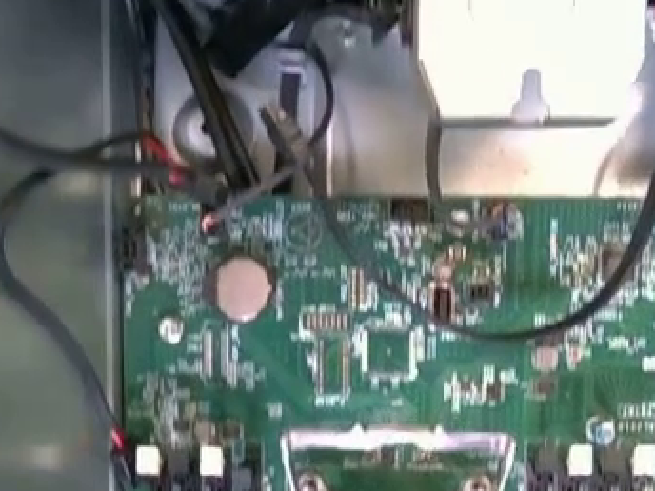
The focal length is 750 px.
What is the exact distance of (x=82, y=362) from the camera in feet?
0.72

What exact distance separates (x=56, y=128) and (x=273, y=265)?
0.254ft

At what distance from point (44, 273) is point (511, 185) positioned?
0.15 metres

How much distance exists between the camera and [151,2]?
0.846 ft

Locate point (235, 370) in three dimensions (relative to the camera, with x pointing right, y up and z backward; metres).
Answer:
(-0.031, -0.042, -0.248)

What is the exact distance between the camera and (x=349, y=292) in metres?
0.25

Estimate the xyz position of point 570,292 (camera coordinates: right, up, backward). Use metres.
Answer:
(0.079, -0.015, -0.241)

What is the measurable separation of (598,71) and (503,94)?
0.81 inches

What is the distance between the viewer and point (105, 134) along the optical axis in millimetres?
246

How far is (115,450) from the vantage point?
9.31 inches

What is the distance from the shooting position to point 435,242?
24.5 cm

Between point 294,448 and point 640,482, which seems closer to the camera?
point 640,482

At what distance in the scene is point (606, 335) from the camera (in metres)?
0.24

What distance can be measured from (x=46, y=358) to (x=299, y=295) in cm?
8.2

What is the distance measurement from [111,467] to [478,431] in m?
0.12

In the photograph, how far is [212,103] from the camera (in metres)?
0.25

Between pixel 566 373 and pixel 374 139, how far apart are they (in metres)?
0.10

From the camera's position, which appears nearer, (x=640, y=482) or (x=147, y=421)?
(x=640, y=482)

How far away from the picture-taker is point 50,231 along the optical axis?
20.5cm

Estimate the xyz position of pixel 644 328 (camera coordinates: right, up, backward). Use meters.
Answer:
(0.103, -0.027, -0.238)
